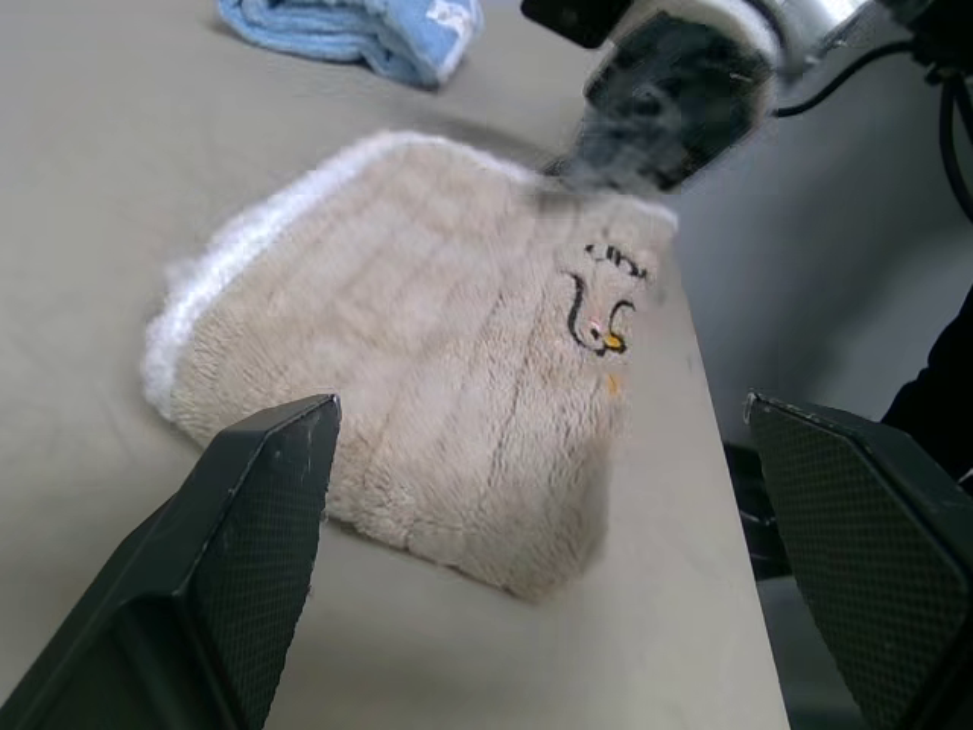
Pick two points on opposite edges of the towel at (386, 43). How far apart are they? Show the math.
True size ≈ 13.0 cm
Opposite edges: (254, 43), (469, 43)
Apparent size = 469 − 254 = 215 px
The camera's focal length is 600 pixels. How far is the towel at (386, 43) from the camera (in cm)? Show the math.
Distance = focal length × true size ÷ apparent size = 600 × 13.0 ÷ 215 = 36.3 cm
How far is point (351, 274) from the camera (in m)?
0.175
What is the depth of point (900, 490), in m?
0.066
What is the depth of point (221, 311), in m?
0.153
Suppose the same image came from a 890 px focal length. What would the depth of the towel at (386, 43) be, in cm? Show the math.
Distance = focal length × true size ÷ apparent size = 890 × 13.0 ÷ 215 = 53.8 cm
